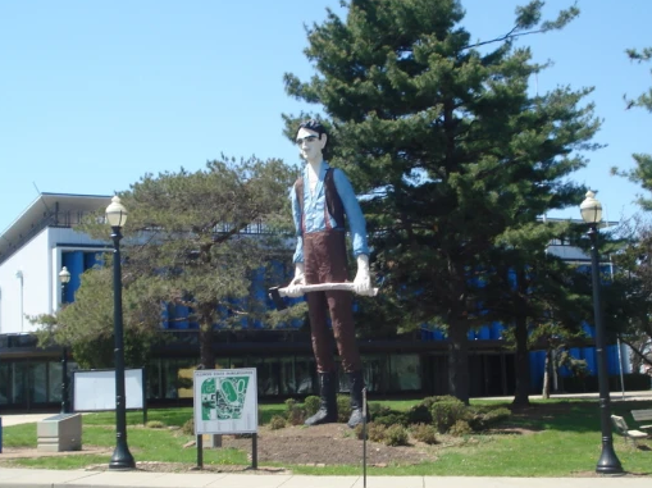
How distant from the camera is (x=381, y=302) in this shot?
99.5 ft

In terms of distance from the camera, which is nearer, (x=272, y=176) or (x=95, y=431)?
(x=95, y=431)

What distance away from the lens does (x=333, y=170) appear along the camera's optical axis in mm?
23285

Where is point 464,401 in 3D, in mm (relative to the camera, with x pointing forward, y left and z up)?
(29459, -4290, -4885)

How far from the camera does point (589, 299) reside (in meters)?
31.5

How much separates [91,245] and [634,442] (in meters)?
35.0

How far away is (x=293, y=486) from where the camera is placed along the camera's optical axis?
16.2 m

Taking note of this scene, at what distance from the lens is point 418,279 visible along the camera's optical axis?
30.7 m

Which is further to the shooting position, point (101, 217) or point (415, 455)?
point (101, 217)

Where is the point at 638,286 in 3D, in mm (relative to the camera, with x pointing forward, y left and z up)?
(36996, -12168, -1646)

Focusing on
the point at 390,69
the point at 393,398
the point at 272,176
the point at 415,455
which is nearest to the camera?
the point at 415,455

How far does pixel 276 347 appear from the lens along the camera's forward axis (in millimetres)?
51957

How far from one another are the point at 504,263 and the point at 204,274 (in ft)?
34.1

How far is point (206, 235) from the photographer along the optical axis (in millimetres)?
34751

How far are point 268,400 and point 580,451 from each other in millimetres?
32824

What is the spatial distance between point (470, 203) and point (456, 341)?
4.83 metres

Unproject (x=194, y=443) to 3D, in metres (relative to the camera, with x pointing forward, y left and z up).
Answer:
(23.19, 3.22, -4.88)

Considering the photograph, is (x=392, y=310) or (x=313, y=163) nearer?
(x=313, y=163)

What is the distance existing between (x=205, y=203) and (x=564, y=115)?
1314cm

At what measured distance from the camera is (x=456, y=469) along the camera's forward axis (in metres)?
18.4

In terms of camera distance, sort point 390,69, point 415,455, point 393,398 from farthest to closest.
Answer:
point 393,398, point 390,69, point 415,455

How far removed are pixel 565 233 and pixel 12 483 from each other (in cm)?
1924

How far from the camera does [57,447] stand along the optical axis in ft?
74.3
